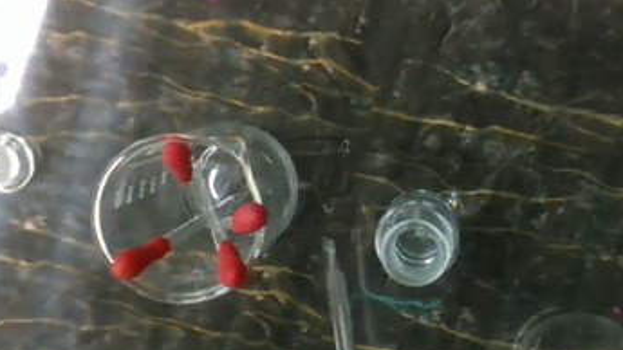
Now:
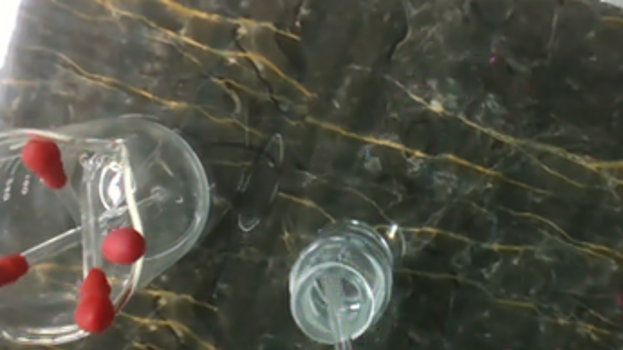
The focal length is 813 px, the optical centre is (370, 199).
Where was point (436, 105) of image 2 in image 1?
[480, 86]
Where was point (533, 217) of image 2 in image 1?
[572, 171]
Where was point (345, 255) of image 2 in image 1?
[420, 214]
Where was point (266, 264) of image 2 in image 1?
[349, 234]
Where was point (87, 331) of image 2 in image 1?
[230, 286]
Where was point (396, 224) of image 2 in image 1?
[456, 190]
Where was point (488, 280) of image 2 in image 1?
[538, 229]
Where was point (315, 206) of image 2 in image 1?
[386, 182]
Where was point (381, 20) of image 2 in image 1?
[428, 20]
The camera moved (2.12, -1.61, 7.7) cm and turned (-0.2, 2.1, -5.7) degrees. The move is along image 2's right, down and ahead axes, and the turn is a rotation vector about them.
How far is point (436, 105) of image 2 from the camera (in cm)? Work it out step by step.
In image 1: (480, 86)
Lens distortion: small
Without the rotation = (480, 86) rotated by (0.2, -2.1, 5.7) degrees = (461, 94)
Shift in x = 461 − 436 = 25 px
Pixels from centre = 461 − 370 = 91 px
Depth = (focal length × move right − pixels from centre × move ahead) ÷ shift = (813 × 2.12 − 91 × 7.7) ÷ 25 = (1723.56 − 700.7) ÷ 25 = 1022.86 ÷ 25 = 40.9 cm
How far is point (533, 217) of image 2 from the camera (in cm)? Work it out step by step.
In image 1: (572, 171)
Lens distortion: small
Without the rotation = (572, 171) rotated by (0.2, -2.1, 5.7) degrees = (543, 187)
Shift in y = 187 − 217 = -30 px
Pixels from centre = 187 − 199 = -12 px
Depth = (focal length × move down − pixels from centre × move ahead) ÷ shift = (813 × (-1.61) − (-12) × 7.7) ÷ (-30) = (-1308.93 − (-92.4)) ÷ (-30) = -1216.53 ÷ (-30) = 40.6 cm
